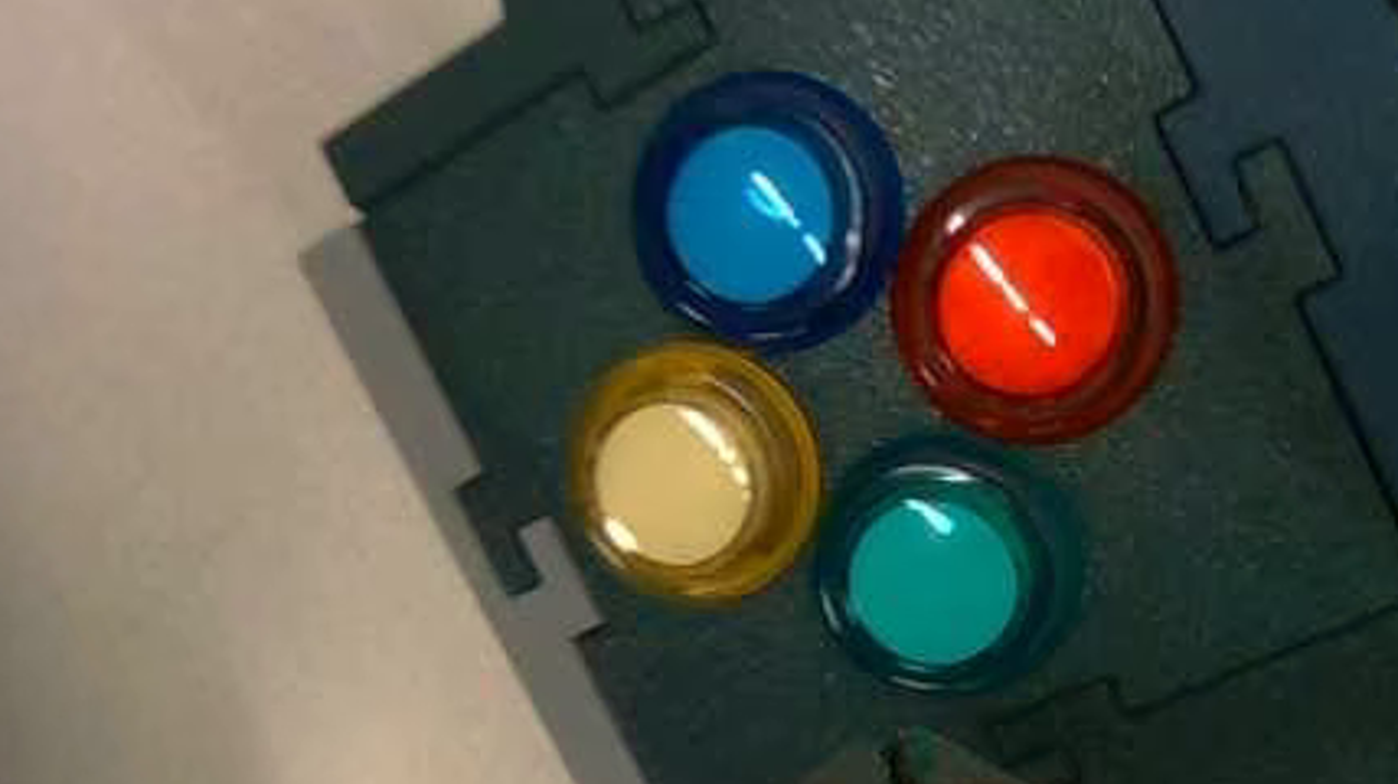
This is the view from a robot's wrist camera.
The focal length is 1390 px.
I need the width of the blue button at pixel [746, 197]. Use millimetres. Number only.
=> 20
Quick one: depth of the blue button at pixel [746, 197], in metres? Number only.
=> 0.158
